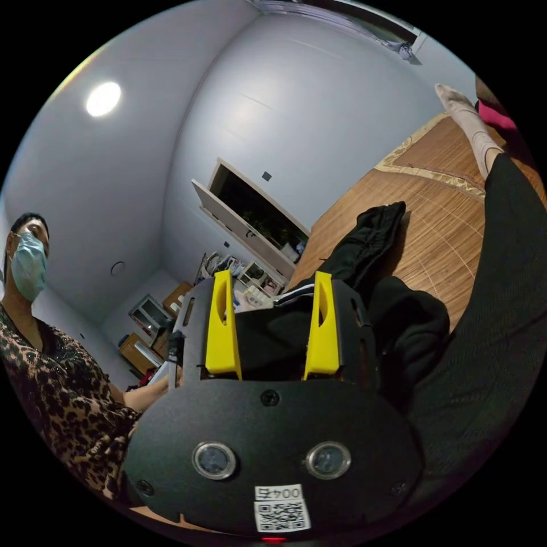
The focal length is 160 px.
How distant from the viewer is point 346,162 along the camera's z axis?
4.686 feet

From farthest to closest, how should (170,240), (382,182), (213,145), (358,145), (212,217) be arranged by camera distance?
1. (170,240)
2. (212,217)
3. (213,145)
4. (358,145)
5. (382,182)

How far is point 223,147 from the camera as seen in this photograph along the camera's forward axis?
70.81 inches

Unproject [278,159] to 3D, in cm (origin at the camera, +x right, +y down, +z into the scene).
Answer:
(4.7, -148.9, 171.8)

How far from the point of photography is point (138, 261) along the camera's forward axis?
337.0 cm

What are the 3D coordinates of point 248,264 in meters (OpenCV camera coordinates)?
(-0.522, -0.241, 3.077)

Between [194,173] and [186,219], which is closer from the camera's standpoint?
[194,173]

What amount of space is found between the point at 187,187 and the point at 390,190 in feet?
10.424

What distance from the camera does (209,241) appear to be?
10.378 feet

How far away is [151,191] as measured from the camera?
7.676 ft

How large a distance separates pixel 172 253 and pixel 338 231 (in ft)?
15.059

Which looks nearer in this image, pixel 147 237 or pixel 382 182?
pixel 382 182

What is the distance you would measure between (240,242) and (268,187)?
115.4 centimetres

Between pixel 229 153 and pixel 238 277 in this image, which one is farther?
pixel 238 277

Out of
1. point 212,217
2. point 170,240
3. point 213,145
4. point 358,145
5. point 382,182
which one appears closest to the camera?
point 382,182

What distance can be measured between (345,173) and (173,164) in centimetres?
297.5

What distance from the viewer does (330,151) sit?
4.655 feet

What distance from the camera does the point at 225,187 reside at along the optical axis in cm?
246.5

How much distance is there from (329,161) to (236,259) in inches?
90.00

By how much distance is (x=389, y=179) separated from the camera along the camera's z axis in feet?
1.984

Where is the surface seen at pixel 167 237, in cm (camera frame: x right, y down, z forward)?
(-289.4, -104.7, 362.7)

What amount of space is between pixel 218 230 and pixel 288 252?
1612 mm

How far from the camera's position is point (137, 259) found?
326.1cm
